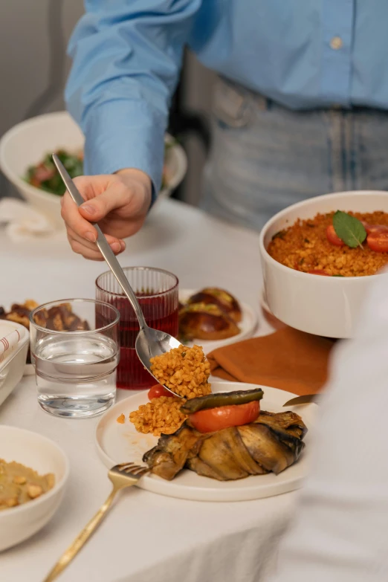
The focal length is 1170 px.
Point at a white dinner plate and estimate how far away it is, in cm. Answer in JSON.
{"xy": [187, 479], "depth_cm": 102.0}
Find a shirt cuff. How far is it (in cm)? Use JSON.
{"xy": [124, 140], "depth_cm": 136.9}
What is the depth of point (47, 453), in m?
0.990
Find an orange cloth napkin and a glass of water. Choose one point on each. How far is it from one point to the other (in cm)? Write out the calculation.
Orange cloth napkin: at (276, 361), depth: about 123.1 cm
Glass of water: at (76, 355), depth: about 112.8 cm
Offset in the image plane: about 20.0 cm
Depth offset = 123.1 - 112.8 = 10.3 cm
Total distance = sqrt(offset in the image plane^2 + depth offset^2) = sqrt(20.0^2 + 10.3^2) = 22.5 cm
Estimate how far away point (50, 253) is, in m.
1.602
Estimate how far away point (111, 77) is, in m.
1.433
